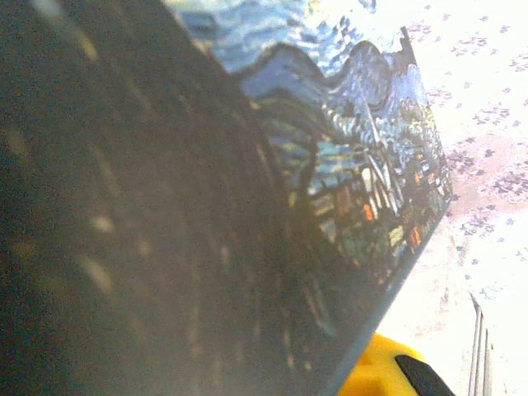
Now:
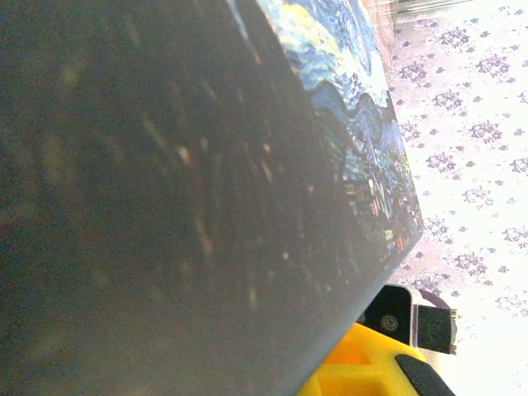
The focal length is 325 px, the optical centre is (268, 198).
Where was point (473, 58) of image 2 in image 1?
out of view
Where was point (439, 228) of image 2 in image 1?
[498, 114]
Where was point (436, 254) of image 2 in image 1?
[508, 143]
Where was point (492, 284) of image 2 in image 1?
out of view
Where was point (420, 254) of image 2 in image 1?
[489, 152]
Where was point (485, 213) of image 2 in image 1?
out of view
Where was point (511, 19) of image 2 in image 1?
out of view
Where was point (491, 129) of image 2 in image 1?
out of view
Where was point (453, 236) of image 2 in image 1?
[519, 115]
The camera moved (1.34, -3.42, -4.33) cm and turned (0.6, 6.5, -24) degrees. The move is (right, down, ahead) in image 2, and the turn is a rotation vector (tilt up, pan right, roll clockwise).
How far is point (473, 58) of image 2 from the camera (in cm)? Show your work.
In image 1: out of view, so can't triangulate
Depth by eye ≈ 58.0 cm
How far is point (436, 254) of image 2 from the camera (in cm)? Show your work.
In image 1: (508, 143)
Lens distortion: small
Without the rotation = (508, 143) rotated by (-0.6, -6.5, 24) degrees = (457, 238)
Shift in x = 457 - 436 = 21 px
Pixels from centre = 457 - 268 = 189 px
Depth = (focal length * move right - pixels from centre * move ahead) / shift = (325 * 1.34 - 189 * (-4.33)) / 21 = (435.5 - (-818.37)) / 21 = 1253.87 / 21 = 59.7 cm
